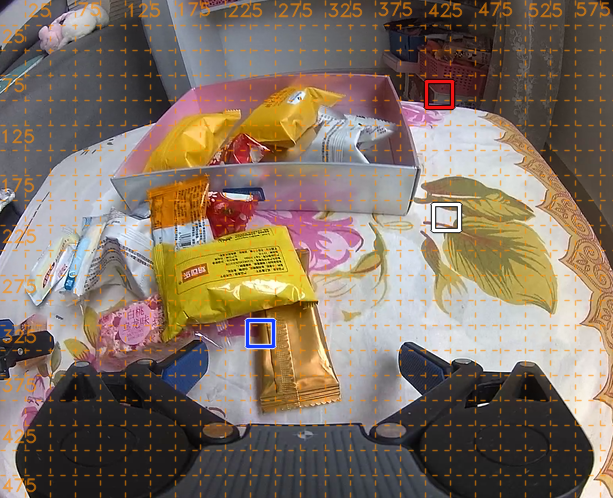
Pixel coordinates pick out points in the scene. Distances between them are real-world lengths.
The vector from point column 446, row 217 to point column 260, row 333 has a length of 16 cm.
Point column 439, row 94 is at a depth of 75 cm.
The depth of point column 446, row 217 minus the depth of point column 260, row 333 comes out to 6 cm.
